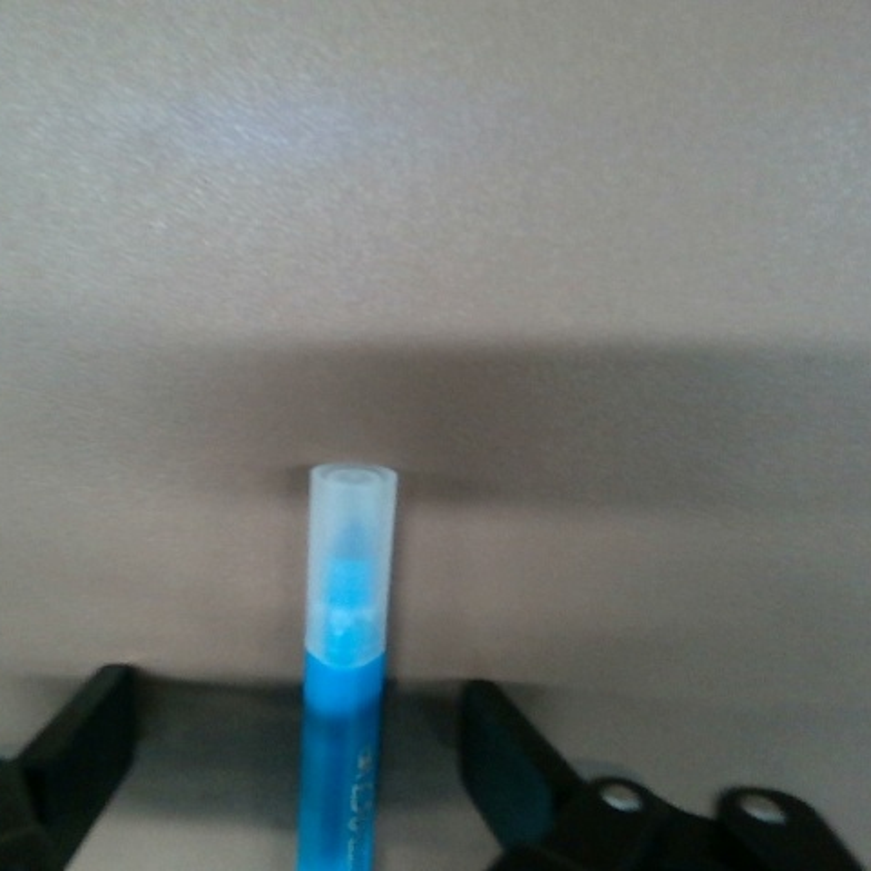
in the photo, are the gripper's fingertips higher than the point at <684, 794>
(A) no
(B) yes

B

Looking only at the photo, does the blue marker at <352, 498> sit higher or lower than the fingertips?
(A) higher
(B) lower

A

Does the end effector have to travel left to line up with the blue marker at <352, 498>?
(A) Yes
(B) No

B

